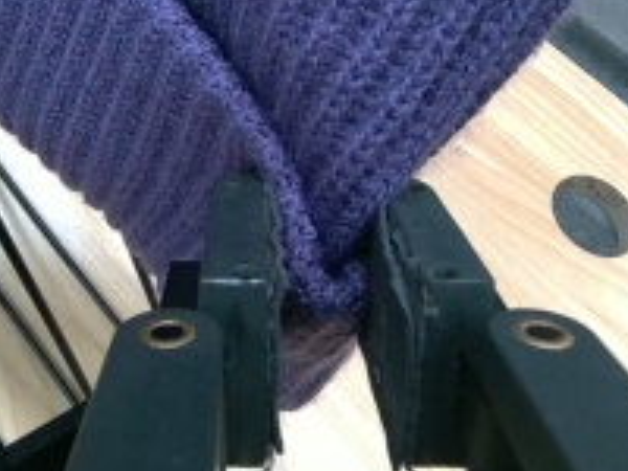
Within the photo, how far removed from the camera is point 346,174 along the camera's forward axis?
0.096m

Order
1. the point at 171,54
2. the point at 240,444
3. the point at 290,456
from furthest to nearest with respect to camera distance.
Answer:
1. the point at 290,456
2. the point at 171,54
3. the point at 240,444

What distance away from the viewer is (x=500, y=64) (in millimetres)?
84

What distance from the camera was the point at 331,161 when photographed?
96 millimetres

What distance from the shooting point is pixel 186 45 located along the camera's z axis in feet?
0.348

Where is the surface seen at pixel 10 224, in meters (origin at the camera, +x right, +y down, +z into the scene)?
(-0.137, -0.005, 0.299)

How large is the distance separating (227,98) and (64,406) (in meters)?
0.210

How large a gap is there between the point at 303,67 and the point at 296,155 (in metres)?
0.014

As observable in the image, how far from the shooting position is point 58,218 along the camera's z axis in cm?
30.5

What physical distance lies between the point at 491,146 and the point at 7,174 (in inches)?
9.95

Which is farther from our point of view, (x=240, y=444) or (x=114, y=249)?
(x=114, y=249)

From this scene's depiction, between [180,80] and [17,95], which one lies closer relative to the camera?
[180,80]

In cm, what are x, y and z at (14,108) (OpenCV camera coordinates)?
(-7.1, -3.0, 15.5)

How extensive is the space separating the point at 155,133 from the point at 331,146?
4.8cm

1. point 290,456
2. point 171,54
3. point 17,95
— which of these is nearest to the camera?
point 171,54

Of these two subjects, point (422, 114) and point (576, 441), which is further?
point (422, 114)

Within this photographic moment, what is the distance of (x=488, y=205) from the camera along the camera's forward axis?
36.4cm

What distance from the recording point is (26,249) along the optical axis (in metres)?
0.296

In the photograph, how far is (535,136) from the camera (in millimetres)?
393

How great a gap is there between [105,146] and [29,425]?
6.53 inches

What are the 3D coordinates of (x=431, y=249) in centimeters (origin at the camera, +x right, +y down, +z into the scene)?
(1.4, 0.2, 8.5)

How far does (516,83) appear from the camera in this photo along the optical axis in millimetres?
409
